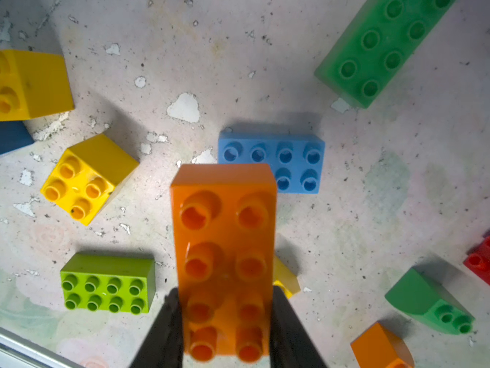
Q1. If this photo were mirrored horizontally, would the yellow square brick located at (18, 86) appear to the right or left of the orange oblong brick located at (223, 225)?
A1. right

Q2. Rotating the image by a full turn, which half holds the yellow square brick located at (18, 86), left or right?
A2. left

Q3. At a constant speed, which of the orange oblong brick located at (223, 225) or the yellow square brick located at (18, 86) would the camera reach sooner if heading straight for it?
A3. the orange oblong brick

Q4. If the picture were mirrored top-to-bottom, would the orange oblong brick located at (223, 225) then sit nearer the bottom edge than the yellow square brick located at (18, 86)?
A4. no

